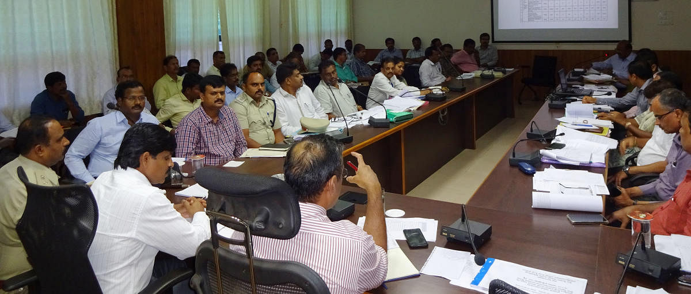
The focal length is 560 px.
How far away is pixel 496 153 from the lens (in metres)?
5.89

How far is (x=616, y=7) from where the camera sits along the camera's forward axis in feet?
27.8

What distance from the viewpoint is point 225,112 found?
360 cm

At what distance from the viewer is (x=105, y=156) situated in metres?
3.40

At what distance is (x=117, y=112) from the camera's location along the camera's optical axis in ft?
11.2

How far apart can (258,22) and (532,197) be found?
260 inches

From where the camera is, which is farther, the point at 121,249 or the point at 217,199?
the point at 121,249

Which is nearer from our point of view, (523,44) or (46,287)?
(46,287)

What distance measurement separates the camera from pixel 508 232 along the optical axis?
202 cm

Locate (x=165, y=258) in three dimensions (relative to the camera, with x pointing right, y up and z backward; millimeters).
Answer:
(-732, -453, -2283)

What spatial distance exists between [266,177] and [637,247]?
125 centimetres

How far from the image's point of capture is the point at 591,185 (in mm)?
2479

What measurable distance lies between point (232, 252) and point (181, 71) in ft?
18.5

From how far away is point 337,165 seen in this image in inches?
62.2

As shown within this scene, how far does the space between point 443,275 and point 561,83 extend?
16.1ft

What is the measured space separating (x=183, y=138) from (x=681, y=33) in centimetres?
773

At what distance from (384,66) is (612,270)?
427 cm

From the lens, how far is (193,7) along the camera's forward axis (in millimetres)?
7160

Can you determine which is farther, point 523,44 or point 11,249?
point 523,44

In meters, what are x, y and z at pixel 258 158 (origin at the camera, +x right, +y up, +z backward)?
(-0.50, -0.07, -3.21)

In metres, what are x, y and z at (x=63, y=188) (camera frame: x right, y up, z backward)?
(-0.84, -0.12, -1.67)

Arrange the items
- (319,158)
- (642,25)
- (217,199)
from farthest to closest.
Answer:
(642,25), (319,158), (217,199)

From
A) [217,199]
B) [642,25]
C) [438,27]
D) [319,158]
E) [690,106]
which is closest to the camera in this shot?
[217,199]
